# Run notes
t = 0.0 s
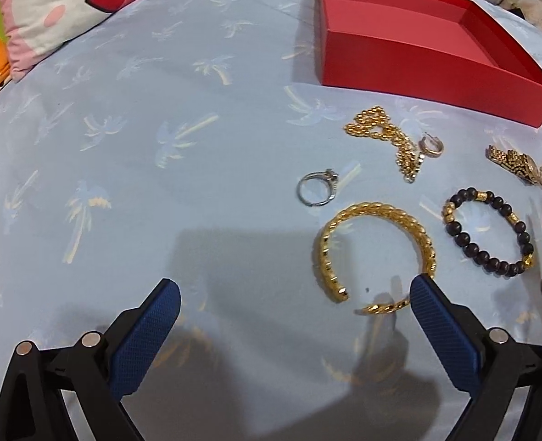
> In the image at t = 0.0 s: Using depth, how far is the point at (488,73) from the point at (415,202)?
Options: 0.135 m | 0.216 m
0.135 m
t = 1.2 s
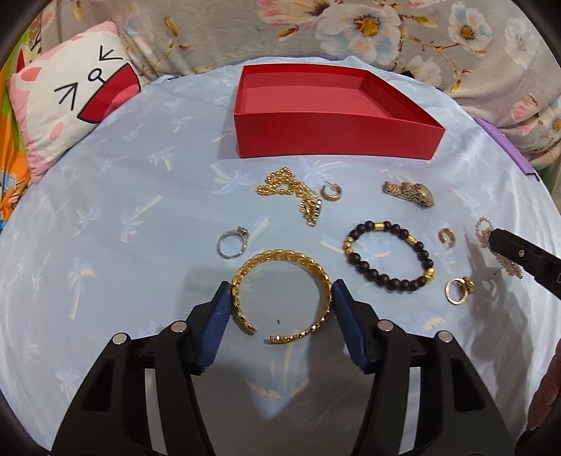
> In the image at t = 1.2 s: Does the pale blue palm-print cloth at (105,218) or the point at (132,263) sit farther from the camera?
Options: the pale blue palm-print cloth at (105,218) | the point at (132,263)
the pale blue palm-print cloth at (105,218)
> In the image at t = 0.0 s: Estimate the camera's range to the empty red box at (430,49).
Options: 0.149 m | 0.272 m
0.149 m
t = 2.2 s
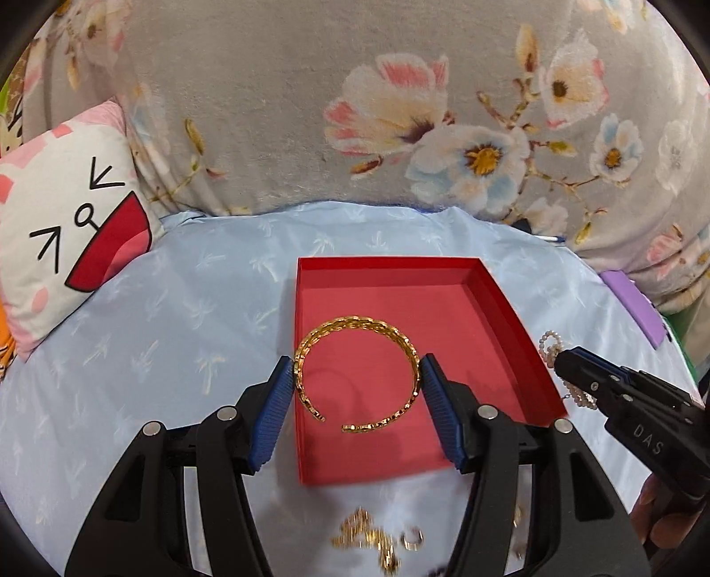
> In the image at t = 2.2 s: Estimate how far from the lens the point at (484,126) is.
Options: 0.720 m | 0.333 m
0.333 m
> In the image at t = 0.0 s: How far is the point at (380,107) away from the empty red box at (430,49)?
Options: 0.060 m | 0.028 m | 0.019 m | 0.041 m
0.060 m
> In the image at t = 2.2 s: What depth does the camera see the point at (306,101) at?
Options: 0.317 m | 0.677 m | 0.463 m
0.317 m
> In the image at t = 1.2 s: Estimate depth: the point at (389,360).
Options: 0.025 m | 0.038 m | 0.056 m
0.056 m
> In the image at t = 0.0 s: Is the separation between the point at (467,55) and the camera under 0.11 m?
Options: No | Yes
No
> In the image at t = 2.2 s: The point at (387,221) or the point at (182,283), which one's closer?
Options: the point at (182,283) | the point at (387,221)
the point at (182,283)
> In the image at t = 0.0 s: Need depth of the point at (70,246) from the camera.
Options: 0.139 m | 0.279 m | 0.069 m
0.139 m
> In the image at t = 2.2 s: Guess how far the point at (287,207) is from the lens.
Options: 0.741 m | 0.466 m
0.466 m
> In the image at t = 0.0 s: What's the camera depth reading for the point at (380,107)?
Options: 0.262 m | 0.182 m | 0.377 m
0.182 m
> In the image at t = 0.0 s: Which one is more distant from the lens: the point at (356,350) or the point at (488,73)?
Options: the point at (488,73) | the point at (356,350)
the point at (488,73)
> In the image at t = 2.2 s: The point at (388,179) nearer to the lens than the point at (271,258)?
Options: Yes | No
No
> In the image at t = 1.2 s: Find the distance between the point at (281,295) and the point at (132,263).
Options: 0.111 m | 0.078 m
0.111 m
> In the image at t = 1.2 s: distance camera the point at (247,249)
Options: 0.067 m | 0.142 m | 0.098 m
0.142 m
